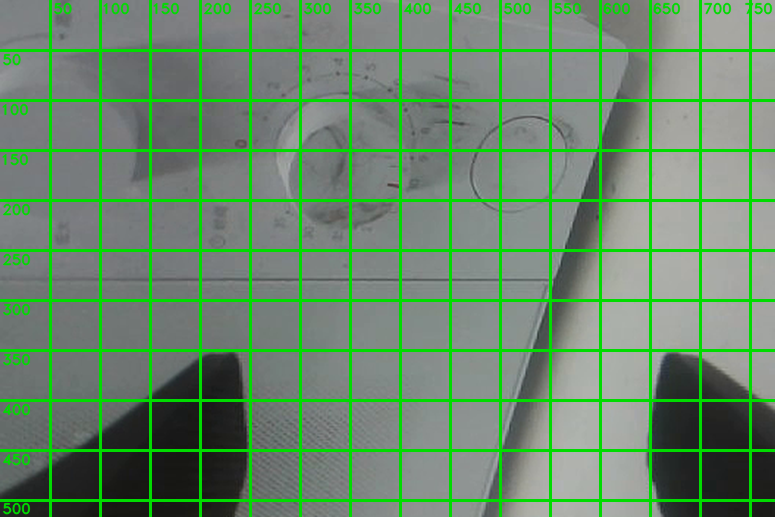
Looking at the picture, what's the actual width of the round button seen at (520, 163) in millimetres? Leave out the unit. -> 35
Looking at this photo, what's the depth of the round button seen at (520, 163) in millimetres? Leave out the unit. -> 247
